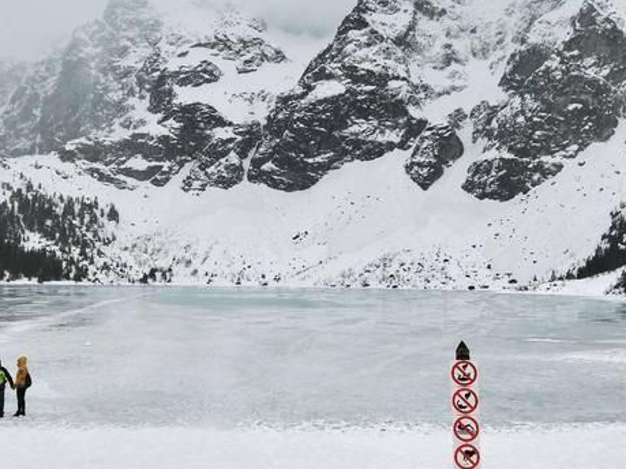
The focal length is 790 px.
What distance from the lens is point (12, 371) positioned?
36.5m

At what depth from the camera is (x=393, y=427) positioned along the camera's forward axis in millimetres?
25350

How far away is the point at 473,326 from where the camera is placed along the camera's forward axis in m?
71.8

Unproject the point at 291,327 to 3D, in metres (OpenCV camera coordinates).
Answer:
(-1.84, 7.87, 66.97)

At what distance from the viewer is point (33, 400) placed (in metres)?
30.5

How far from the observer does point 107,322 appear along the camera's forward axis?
240 ft

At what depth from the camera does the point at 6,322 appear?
68.0 metres

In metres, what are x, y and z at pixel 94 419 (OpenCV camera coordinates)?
(-7.33, 6.20, 26.68)

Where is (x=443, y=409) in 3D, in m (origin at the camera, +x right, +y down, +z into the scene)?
(4.72, 6.31, 28.65)

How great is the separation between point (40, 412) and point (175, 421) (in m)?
5.36

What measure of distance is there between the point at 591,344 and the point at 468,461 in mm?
44228

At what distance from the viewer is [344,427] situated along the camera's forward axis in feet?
83.0

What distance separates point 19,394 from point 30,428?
2.35m

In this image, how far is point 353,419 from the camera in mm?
26738

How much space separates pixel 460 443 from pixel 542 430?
14284 millimetres

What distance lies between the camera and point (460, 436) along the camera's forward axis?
11699mm
